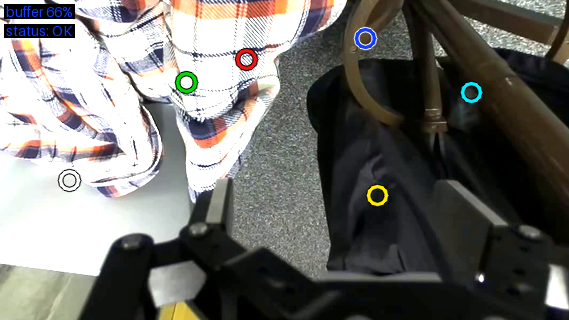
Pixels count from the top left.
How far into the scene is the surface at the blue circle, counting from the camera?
~514 mm
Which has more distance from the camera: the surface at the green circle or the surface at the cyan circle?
the surface at the cyan circle
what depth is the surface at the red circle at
~295 mm
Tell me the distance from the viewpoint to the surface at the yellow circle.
~421 mm
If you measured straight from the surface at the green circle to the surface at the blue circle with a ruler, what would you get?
~307 mm
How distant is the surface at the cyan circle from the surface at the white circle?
~659 mm
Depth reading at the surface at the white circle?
~631 mm
